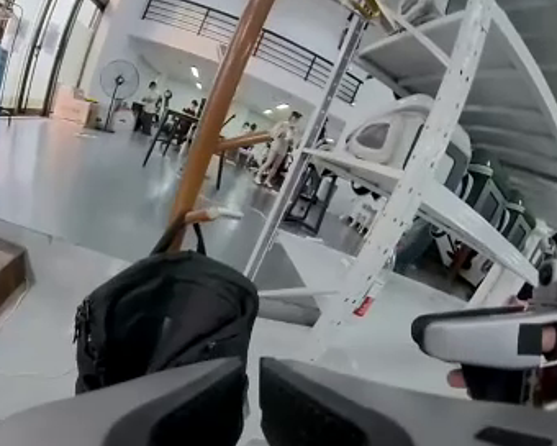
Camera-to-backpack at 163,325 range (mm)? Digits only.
320
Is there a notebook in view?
no
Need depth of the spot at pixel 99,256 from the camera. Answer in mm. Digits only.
945
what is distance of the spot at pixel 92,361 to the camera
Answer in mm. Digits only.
220
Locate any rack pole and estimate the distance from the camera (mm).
248,53, 282mm
